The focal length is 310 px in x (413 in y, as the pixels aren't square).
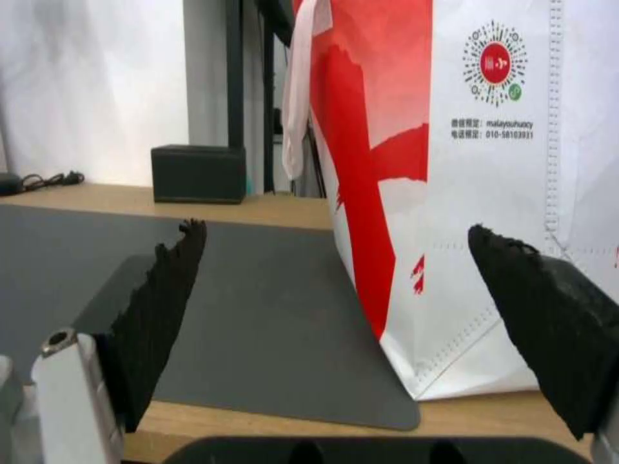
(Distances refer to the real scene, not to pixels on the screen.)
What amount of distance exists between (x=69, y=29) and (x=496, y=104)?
40.44 inches

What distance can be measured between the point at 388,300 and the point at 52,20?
1038mm

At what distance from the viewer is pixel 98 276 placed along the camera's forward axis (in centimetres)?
42.2

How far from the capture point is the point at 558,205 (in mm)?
225

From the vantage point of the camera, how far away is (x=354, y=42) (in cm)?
22.7

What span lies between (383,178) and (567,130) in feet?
0.425

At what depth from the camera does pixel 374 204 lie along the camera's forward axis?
0.235 m

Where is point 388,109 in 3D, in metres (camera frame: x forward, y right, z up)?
(0.221, 0.054, 0.064)

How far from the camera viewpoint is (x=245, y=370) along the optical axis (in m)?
0.269

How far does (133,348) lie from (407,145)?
19.3cm

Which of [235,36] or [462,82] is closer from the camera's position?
[462,82]

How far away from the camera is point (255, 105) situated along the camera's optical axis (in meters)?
1.369

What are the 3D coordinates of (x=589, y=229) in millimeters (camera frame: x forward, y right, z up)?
(228, 202, 0)

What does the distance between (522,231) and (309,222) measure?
453mm

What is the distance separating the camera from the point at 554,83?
0.214 m

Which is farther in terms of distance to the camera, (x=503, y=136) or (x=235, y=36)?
(x=235, y=36)

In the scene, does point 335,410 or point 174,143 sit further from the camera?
point 174,143

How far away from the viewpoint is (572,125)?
218mm

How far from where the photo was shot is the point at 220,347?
11.64 inches

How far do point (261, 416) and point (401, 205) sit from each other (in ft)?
0.507

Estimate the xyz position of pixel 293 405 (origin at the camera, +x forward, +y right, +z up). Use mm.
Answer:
(238, -14, -100)
